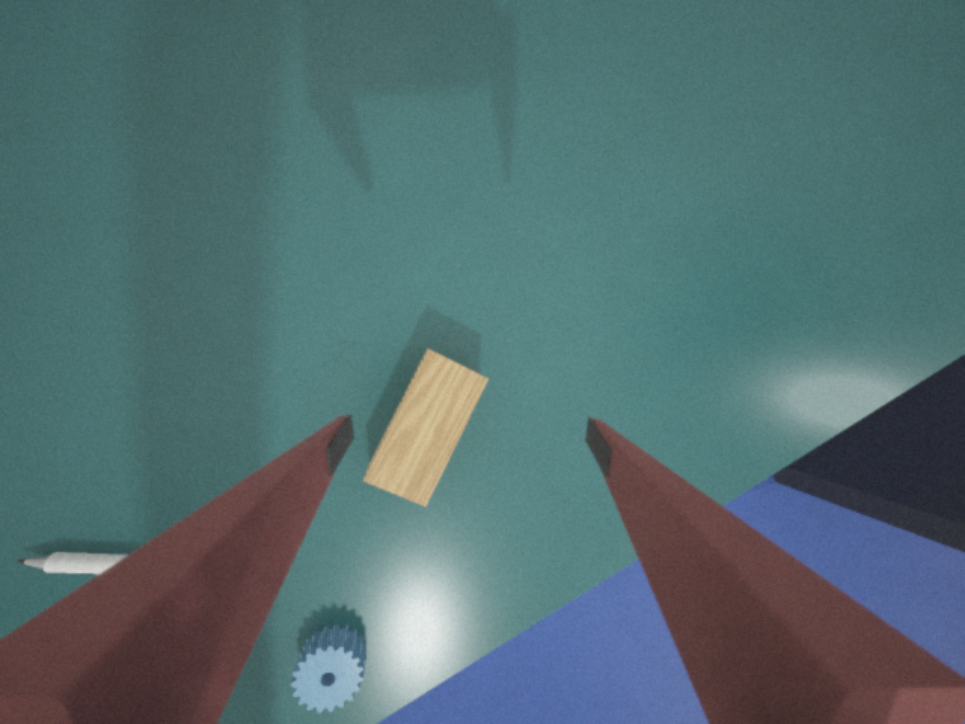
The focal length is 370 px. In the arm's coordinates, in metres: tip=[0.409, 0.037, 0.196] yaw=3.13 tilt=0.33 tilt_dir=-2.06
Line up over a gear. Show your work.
Gear: pixel (329, 668)
Spot straight below the gripper: (445, 392)
Error right in the image ≈ -0.078 m
Error up in the image ≈ -0.198 m
Image right, in the arm's axes = (cos(yaw), sin(yaw)) = (cos(3.13), sin(3.13)) = (-1.000, 0.012)
Image up, in the arm's axes = (-sin(yaw), cos(yaw)) = (-0.012, -1.000)
Move = error right · image right + error up · image up = -0.078 · (-1.000, 0.012) + (-0.198) · (-0.012, -1.000) = (0.080, 0.197) m
Goal = tip + move = (0.409, 0.037) + (0.080, 0.197) = (0.489, 0.234) m
Distance to move = √(0.080² + 0.197²) = 0.213 m
Lined up before the move (within 0.02 m)? 0.213 ≥ 0.02, so no
